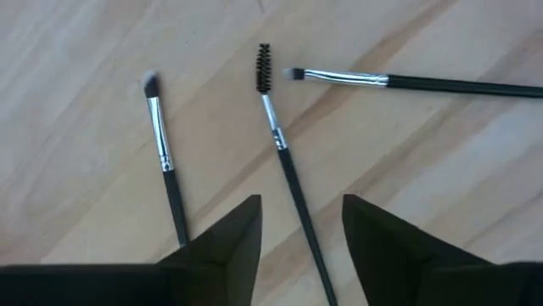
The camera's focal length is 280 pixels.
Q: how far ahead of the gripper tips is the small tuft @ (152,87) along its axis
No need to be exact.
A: 56 millimetres
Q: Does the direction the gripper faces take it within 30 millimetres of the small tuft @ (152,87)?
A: No
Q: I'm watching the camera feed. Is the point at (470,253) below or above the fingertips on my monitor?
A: Below
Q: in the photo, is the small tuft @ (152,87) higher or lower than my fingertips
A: Higher
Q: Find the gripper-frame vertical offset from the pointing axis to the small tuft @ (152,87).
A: Up 39 millimetres
